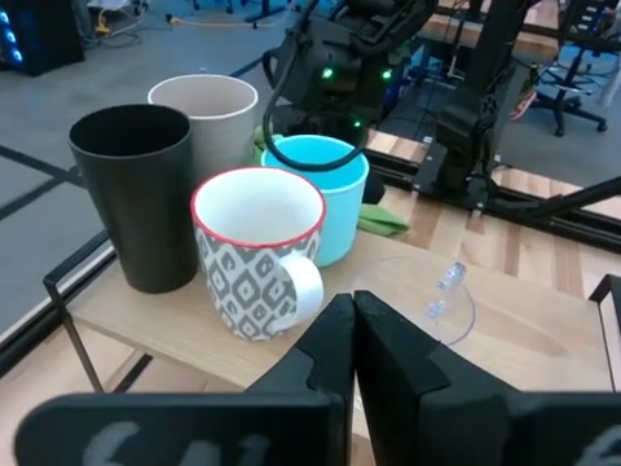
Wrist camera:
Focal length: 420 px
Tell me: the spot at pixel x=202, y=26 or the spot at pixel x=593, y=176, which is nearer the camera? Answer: the spot at pixel x=593, y=176
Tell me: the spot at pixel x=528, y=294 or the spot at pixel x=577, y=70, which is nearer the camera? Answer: the spot at pixel x=528, y=294
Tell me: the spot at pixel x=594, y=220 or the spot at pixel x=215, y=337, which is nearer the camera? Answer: the spot at pixel x=215, y=337
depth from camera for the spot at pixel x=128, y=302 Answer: approx. 330 millimeters
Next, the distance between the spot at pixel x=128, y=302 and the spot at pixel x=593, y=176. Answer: approx. 2876 millimeters
